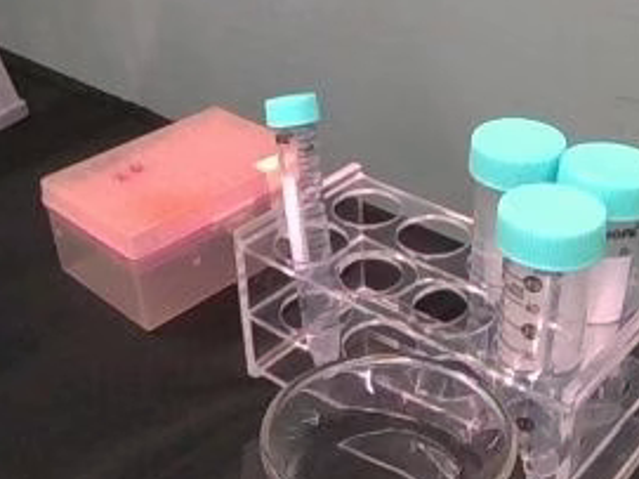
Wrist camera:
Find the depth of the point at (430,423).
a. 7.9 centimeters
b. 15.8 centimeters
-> b. 15.8 centimeters
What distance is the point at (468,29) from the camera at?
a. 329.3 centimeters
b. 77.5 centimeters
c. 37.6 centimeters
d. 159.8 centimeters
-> b. 77.5 centimeters
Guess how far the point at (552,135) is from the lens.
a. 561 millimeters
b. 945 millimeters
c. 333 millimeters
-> c. 333 millimeters
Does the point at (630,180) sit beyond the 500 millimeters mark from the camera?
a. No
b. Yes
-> a. No
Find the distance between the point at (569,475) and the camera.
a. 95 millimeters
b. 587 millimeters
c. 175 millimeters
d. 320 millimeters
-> d. 320 millimeters
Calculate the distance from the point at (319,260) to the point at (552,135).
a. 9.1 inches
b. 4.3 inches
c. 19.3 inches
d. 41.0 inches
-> b. 4.3 inches
